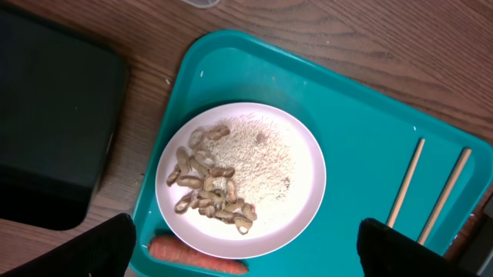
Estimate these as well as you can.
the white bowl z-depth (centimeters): 29.7
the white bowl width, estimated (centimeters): 18.5
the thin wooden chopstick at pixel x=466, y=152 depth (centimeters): 31.7
